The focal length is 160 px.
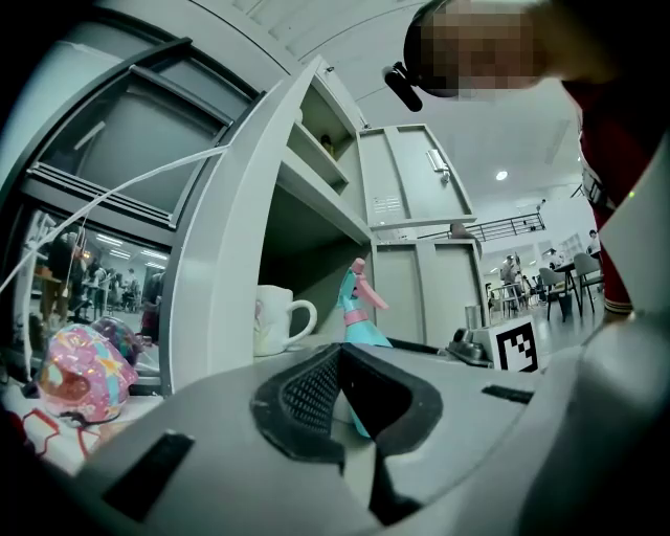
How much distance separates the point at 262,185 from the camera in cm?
12.1

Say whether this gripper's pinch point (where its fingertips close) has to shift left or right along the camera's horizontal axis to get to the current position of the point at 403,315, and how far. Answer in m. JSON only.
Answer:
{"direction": "right", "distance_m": 0.131}

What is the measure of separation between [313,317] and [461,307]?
31.4 centimetres

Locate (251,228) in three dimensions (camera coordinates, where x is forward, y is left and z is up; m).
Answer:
(0.109, 0.063, 0.028)

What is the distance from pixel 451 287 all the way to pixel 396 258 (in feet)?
0.466

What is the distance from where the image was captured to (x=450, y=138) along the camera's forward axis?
2745 mm

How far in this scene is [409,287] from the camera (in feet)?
1.032

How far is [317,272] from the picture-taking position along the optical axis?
0.430m

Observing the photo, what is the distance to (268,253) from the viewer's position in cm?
48.2

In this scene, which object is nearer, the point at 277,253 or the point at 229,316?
the point at 229,316

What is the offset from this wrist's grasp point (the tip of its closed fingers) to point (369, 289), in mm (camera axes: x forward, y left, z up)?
(80, -33, 25)

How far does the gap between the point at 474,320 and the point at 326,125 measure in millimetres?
725

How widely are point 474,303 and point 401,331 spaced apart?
18.2cm

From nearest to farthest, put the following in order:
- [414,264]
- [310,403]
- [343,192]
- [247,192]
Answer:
1. [310,403]
2. [247,192]
3. [414,264]
4. [343,192]

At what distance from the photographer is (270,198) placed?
0.128 meters

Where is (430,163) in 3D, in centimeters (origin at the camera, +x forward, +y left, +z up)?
(37.0, -27.5, 29.8)

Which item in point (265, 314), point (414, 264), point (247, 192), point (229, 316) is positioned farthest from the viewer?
point (414, 264)

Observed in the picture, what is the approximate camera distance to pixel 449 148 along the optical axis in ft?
9.881

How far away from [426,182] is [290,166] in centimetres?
37.0

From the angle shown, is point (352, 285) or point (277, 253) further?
point (277, 253)

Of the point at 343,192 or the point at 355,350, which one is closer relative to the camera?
the point at 355,350

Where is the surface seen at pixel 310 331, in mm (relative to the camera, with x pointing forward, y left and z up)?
(195, 33, -84)

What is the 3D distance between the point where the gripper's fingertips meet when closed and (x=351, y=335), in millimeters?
84

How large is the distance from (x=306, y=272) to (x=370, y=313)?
0.221m

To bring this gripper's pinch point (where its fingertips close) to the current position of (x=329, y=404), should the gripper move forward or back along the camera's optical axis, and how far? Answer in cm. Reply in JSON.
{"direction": "back", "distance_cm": 2.9}

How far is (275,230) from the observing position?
0.347 m

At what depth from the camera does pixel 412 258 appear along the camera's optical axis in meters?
0.329
